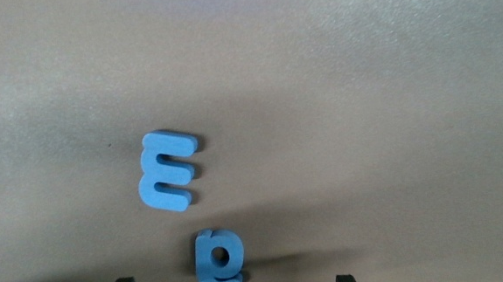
1. Lateral offset, tool tip to the small blue foam letter near (219, 276), in centimetres? A rough figure will do. Leave out the unit. Count right as positive.
-1
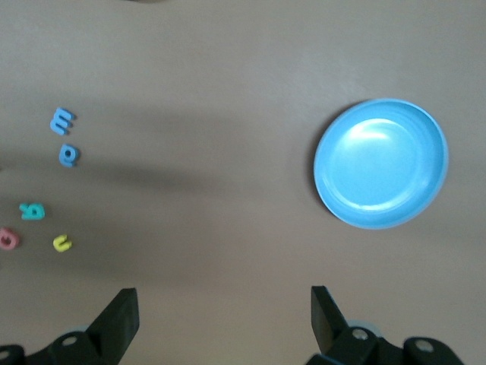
2. Lateral offset, tool tip to the blue plate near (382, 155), in centimetres? A rough figure will do. Leave out the unit. Count right as positive.
+22
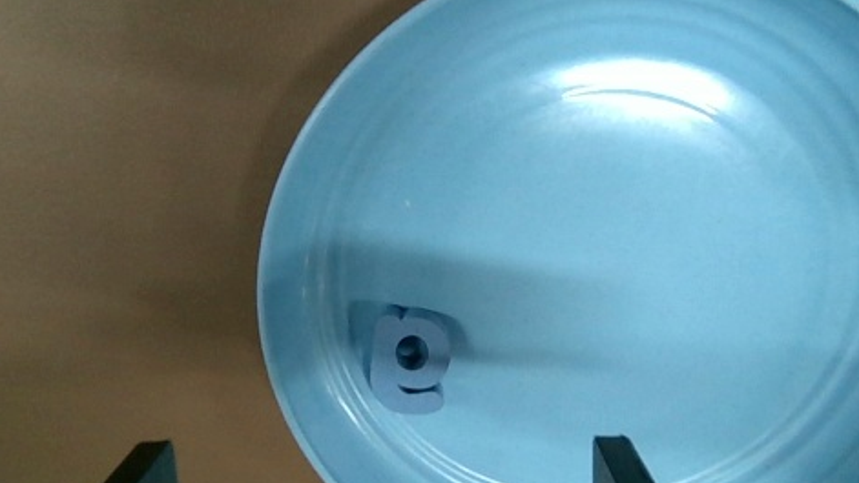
3. Lateral offset, tool tip to the blue plate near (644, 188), in centimetres? A rough figure will do. Leave out the unit. Count right as positive.
+7
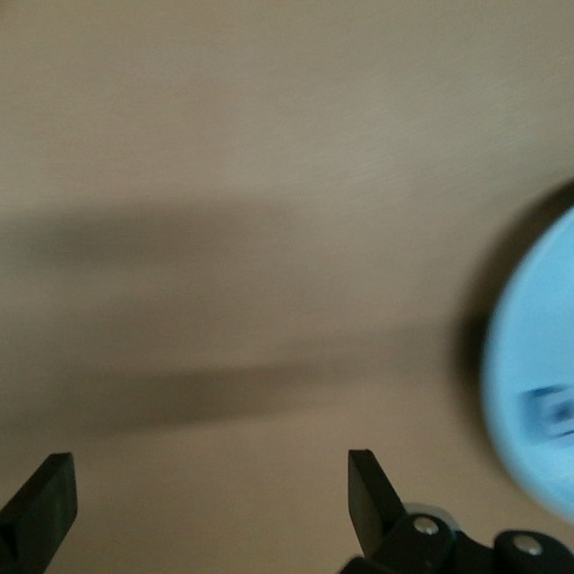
4. Lateral offset, tool tip to the blue plate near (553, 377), in centimetres? A rough figure will do. Leave out the unit. Positive means right.
+18
